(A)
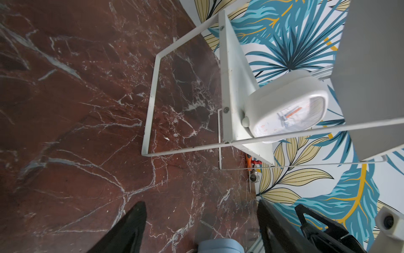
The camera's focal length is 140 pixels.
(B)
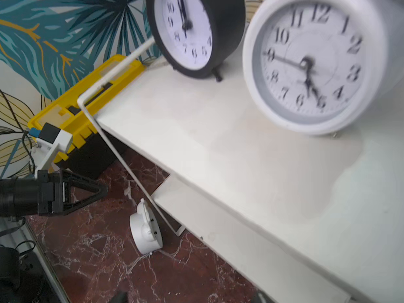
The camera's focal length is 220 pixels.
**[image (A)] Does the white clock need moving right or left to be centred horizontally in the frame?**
left

